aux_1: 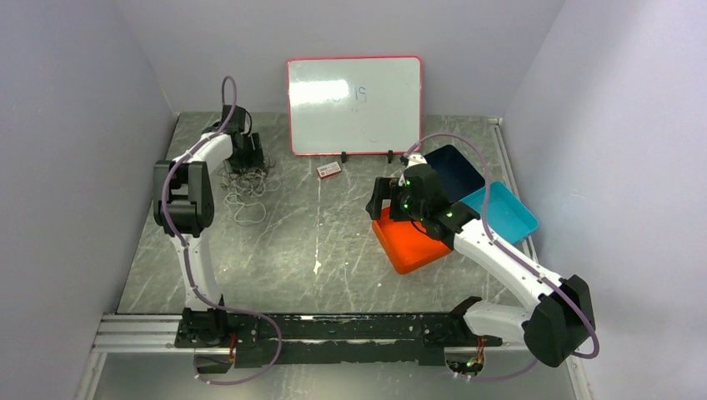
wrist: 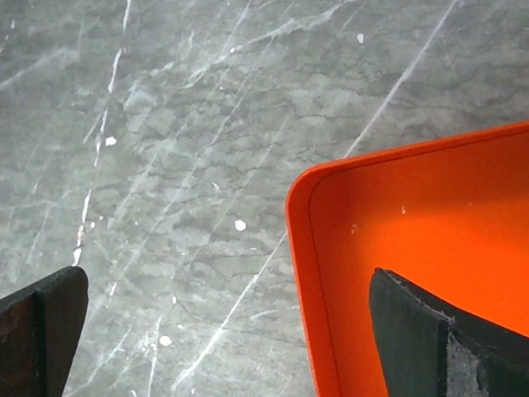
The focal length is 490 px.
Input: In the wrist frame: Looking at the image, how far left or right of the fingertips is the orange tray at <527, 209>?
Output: Right by 15.0 cm.
